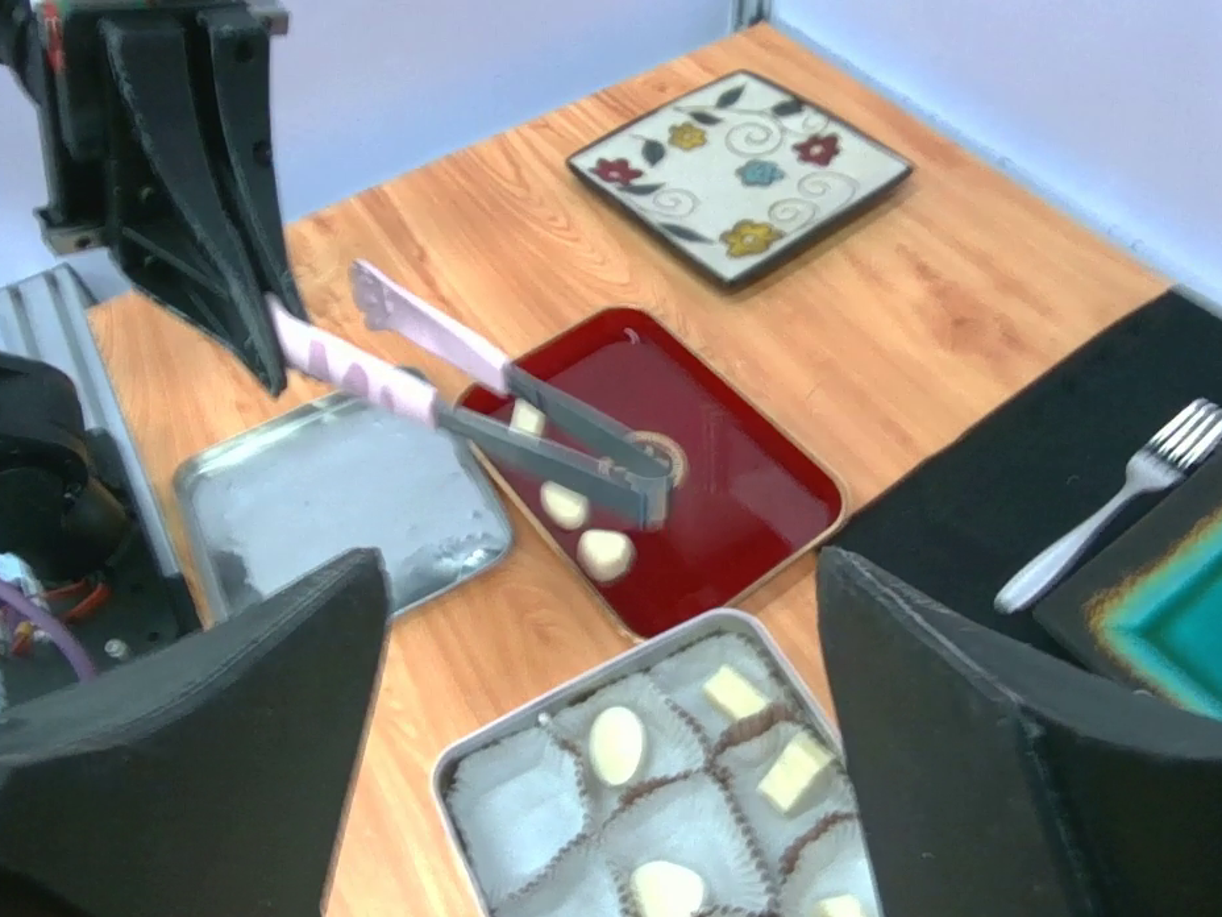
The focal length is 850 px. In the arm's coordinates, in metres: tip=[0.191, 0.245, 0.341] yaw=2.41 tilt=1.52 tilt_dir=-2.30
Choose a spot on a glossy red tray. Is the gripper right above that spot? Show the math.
Glossy red tray: at (761, 465)
Spot straight below the gripper: (650, 899)
Offset right in the image ≈ 0.078 m
Offset up in the image ≈ 0.260 m
Image right, in the arm's axes = (cos(yaw), sin(yaw)) = (cos(2.41), sin(2.41)) = (-0.744, 0.668)
Image up, in the arm's axes = (-sin(yaw), cos(yaw)) = (-0.668, -0.744)
Move = offset right × image right + offset up × image up = 0.078 × (-0.744, 0.668) + 0.260 × (-0.668, -0.744) = (-0.232, -0.141) m
New position = tip + move = (0.191, 0.245) + (-0.232, -0.141) = (-0.041, 0.104) m
Length of the move = √((-0.232)² + (-0.141)²) = 0.271 m
Lined up (within 0.02 m)? 0.271 ≥ 0.02, so no
